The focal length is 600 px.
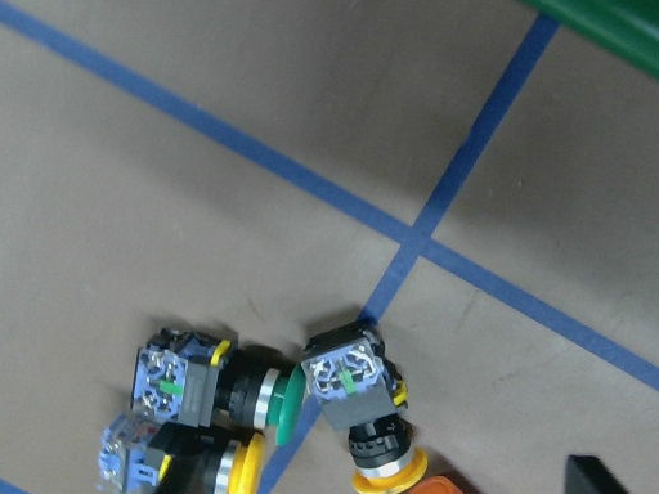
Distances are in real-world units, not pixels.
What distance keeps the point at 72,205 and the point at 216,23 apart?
0.112 m

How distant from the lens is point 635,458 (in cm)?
29.6

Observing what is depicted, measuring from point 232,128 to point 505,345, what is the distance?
0.166 meters

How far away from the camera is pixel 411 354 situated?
0.968ft

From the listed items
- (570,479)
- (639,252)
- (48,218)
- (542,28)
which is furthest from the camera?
(48,218)

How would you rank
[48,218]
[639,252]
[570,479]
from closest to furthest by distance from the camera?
1. [570,479]
2. [639,252]
3. [48,218]

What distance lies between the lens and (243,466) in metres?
0.283

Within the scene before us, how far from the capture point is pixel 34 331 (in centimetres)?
31.1

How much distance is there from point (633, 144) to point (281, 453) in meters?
0.229

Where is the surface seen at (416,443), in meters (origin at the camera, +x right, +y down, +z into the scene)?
(0.045, 0.102, 0.308)

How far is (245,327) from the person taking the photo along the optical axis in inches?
11.80

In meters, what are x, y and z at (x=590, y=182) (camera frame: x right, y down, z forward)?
(0.117, -0.029, 0.264)

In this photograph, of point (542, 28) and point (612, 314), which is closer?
point (542, 28)

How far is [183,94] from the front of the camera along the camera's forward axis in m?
0.272

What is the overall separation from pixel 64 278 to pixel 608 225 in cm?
26.3

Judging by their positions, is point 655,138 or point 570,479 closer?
point 570,479

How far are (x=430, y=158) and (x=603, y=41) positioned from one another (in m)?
0.091

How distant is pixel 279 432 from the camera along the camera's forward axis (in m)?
0.276

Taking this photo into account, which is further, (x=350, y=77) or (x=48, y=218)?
(x=48, y=218)

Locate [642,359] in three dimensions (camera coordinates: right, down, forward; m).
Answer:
(0.151, 0.054, 0.283)

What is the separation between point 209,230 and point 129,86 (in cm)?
7.5

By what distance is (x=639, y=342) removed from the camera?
281 mm

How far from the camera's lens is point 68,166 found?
286 mm
